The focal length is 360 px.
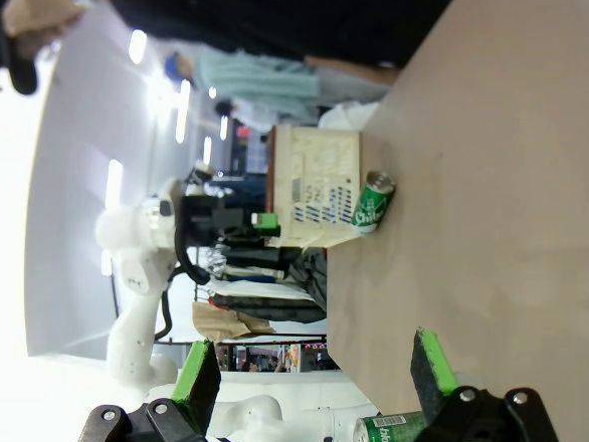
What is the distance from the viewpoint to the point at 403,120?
58.3 cm

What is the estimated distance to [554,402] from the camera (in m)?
0.21

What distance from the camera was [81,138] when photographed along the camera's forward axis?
8.478 ft

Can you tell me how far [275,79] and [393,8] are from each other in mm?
1258

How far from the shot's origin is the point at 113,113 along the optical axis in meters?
3.03

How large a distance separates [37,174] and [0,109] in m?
0.54

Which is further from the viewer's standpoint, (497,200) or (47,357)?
(47,357)

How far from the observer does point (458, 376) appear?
0.37 metres

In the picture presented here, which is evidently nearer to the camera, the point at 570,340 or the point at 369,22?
the point at 570,340

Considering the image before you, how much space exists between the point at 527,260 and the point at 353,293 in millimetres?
612

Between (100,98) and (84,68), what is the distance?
33.6cm

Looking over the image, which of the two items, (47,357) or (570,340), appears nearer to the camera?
(570,340)

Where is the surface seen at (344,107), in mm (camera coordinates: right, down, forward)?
(273, -627, 1953)

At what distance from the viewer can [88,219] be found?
2.69 m

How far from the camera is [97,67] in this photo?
106.98 inches

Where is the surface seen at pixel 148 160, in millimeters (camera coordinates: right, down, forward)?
(-1631, -682, 3840)

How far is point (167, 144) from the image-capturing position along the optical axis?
434.1 cm
